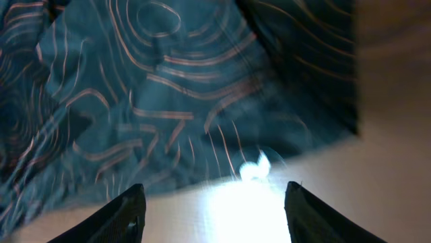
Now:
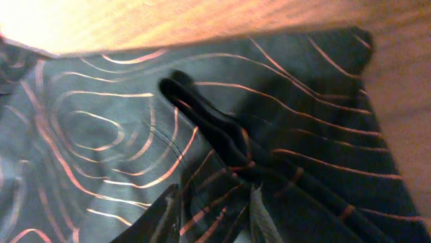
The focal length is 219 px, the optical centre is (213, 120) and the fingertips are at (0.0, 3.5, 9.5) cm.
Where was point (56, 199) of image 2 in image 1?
[112, 67]
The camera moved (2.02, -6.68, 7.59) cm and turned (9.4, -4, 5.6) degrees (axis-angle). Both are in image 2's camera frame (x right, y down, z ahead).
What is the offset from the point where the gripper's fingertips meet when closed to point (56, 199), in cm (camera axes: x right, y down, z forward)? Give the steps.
Match in image 1: (112, 67)
Lens distortion: small
Without the rotation = (112, 67) rotated by (-9.4, 4, -5.6) degrees = (129, 114)
Disparity in y = 114 - 199 = -85 px
Pixels from centre = 114 - 120 = -6 px
Depth = (focal length × move down - pixels from centre × move ahead) / disparity = (219 × (-6.68) - (-6) × 7.59) / (-85) = (-1462.92 - (-45.54)) / (-85) = -1417.38 / (-85) = 16.7 cm
Right of the camera ≈ -12.2 cm
Down from the camera ≈ 6.0 cm
From the fingertips = (right, down, depth) - fingertips = (-12.2, 6.0, 16.7) - (0.0, 3.5, 9.5) = (-12.2, 2.5, 7.2) cm
Between the fingers? no
